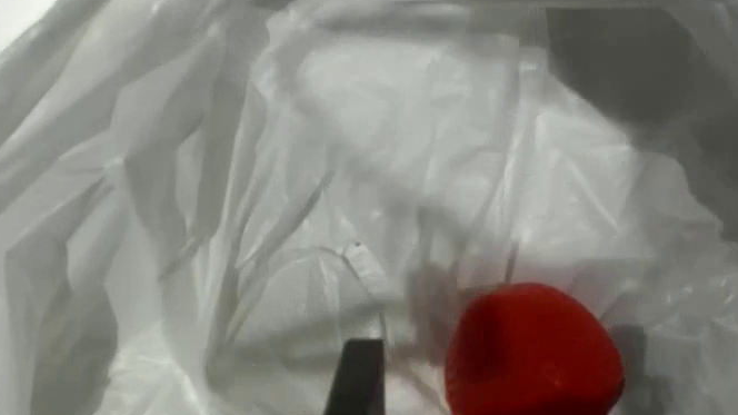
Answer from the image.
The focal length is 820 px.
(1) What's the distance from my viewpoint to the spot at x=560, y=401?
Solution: 7.5 in
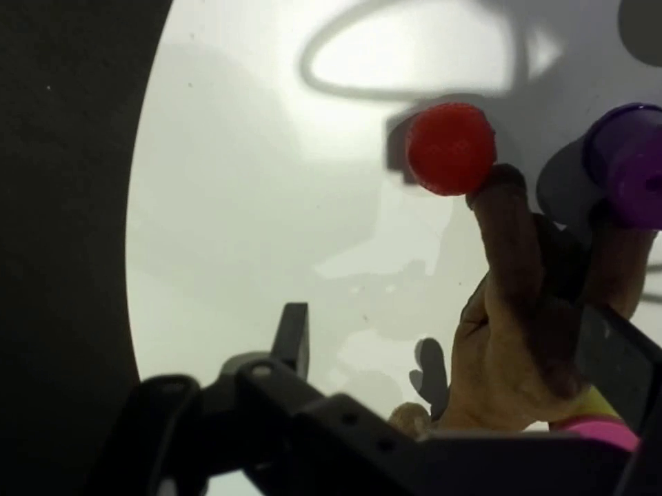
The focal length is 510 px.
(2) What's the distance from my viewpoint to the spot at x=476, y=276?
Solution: 12.0 in
